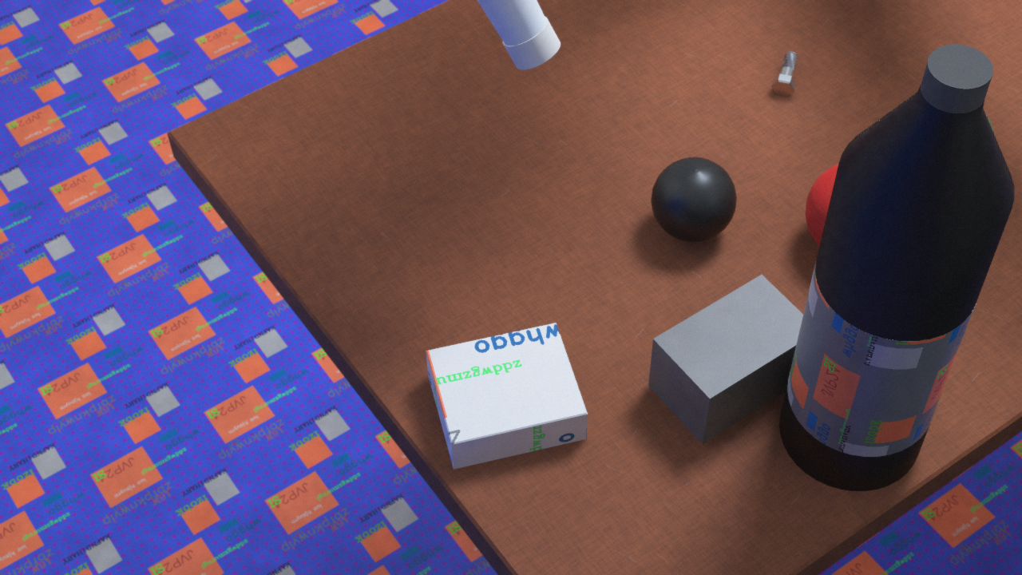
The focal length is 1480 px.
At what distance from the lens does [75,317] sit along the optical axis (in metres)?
1.957

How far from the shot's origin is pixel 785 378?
937 mm

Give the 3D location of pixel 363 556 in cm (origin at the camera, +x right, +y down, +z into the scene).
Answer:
(-17.2, 31.4, 173.3)

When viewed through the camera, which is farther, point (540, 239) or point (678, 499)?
point (540, 239)

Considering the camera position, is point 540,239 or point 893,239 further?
point 540,239

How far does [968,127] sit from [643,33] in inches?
19.38

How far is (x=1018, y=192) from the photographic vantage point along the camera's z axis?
3.460 ft

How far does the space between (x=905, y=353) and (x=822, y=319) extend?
0.048m

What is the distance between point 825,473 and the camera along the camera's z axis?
900mm

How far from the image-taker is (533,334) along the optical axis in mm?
945

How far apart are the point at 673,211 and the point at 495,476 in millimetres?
220

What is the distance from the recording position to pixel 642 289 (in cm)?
100.5

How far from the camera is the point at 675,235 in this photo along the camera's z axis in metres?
1.008

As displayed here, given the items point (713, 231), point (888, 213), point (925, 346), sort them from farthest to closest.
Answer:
point (713, 231) → point (925, 346) → point (888, 213)

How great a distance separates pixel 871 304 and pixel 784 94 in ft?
1.241

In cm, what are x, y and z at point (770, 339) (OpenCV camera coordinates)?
(16.0, 3.2, 91.4)

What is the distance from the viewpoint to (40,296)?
6.495ft
